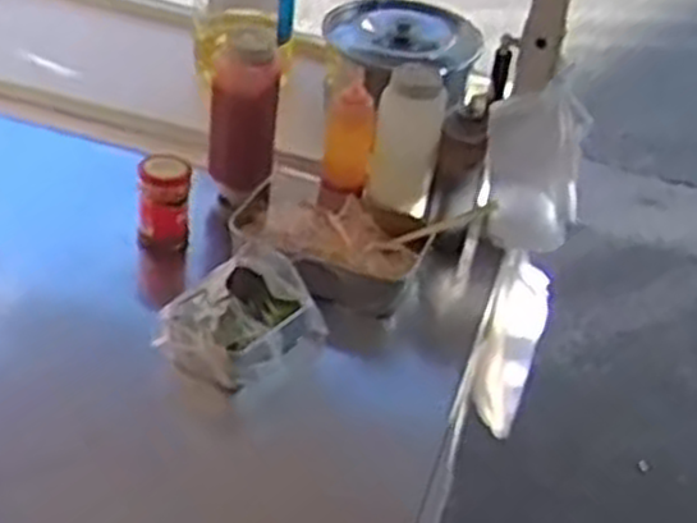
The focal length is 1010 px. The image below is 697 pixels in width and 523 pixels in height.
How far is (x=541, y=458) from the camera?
219.8 cm

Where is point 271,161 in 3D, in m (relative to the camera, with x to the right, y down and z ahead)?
(-0.098, -0.128, 1.296)

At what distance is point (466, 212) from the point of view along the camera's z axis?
1.211 meters

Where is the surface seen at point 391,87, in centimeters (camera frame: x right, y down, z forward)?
(5.0, -19.9, 116.8)

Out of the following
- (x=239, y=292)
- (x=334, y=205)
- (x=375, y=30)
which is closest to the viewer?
(x=239, y=292)

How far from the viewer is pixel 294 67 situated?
1517 millimetres

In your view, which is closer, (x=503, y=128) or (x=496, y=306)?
(x=503, y=128)

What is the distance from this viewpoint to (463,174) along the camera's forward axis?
1239 millimetres

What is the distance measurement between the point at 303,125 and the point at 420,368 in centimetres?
46.4

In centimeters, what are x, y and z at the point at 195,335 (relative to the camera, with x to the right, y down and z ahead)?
(-15.2, 7.4, 99.9)

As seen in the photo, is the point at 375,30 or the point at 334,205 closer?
the point at 334,205

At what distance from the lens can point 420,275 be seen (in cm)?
122.0

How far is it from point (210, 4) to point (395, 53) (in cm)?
30.3

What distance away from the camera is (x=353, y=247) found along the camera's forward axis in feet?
3.774

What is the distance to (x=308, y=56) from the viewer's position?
1.500 meters

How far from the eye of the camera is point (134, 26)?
153.2cm

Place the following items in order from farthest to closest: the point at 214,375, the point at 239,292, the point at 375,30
the point at 375,30
the point at 239,292
the point at 214,375

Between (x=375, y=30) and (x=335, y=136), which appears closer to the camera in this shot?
(x=335, y=136)

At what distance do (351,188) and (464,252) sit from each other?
6.43 inches

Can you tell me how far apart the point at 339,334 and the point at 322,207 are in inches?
7.25

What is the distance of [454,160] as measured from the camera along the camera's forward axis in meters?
1.222

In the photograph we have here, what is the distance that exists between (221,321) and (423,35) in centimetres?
61.0

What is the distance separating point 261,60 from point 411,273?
300 mm
